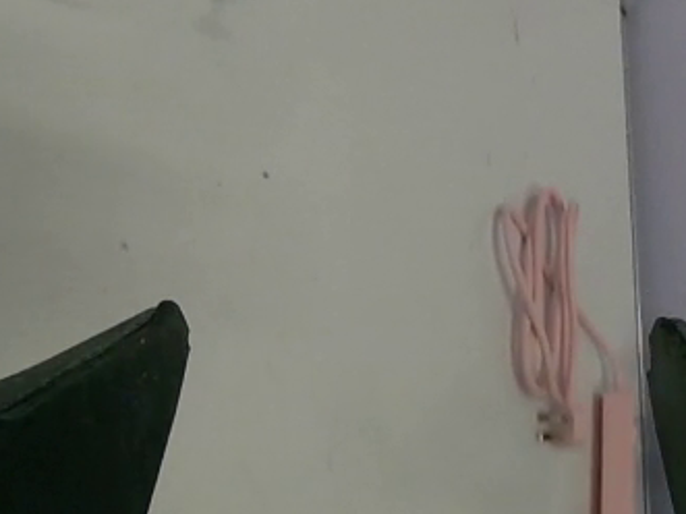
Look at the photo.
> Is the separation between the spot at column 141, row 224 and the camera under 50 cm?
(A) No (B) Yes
B
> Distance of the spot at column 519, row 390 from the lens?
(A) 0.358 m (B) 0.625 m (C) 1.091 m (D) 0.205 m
B
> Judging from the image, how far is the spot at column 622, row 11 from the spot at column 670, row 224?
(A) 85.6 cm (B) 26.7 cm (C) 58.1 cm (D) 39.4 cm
B
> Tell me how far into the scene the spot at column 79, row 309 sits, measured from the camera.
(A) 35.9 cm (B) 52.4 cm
A
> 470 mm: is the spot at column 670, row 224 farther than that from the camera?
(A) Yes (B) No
A
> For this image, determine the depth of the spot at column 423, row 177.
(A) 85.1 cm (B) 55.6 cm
B
